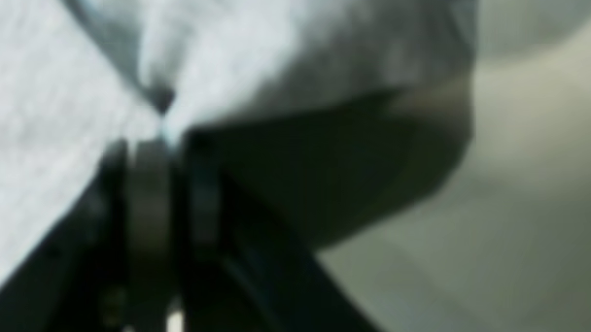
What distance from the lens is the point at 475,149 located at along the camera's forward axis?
4.48 inches

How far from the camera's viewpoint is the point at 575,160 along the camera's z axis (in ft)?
0.360

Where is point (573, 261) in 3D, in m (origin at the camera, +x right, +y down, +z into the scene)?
(0.048, 0.018, 0.109)

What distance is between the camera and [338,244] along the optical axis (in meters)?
0.116

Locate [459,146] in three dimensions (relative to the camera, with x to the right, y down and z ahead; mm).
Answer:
(30, -3, 115)

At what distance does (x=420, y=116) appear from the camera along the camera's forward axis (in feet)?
0.379

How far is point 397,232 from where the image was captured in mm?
117

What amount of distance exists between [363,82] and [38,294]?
2.85 inches

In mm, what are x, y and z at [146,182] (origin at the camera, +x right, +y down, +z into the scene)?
(-26, 3, 92)

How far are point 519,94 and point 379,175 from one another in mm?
28

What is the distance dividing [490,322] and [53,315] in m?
0.083

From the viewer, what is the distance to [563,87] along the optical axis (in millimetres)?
110

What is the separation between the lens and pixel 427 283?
0.376 feet

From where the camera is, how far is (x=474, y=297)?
0.113 meters

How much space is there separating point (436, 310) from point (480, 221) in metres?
0.019

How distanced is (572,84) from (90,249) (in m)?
0.089

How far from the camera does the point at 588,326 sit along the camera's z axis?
10.9 centimetres
